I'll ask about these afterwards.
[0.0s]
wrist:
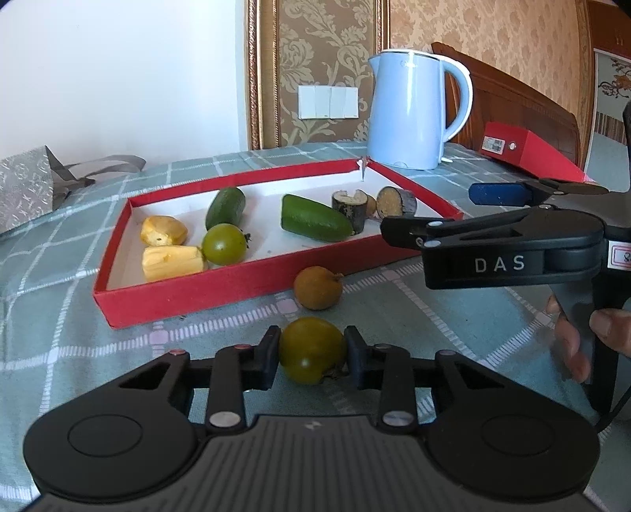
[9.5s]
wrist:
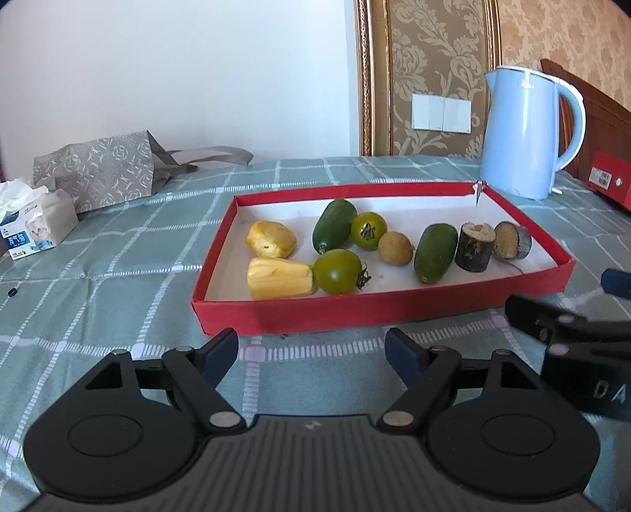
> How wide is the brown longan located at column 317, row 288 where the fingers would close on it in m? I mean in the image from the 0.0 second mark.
0.033
